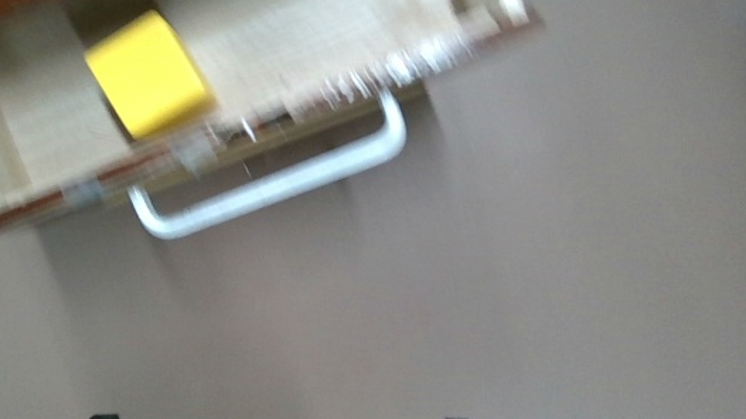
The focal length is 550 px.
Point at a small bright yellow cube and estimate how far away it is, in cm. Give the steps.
Location: (155, 88)
Edge pixels: (120, 30), (176, 122)
Size in pixels = √((176 - 120)² + (122 - 30)²) = 108 px
Actual size ≈ 5.8 cm
Distance = focal length × actual size / size in pixels = 550 × 5.8 / 108 = 29.5 cm
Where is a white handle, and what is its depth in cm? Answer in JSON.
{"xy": [374, 149], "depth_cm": 33.7}
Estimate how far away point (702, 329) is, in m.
0.496
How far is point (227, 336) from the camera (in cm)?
48.9
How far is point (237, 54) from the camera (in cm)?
35.4
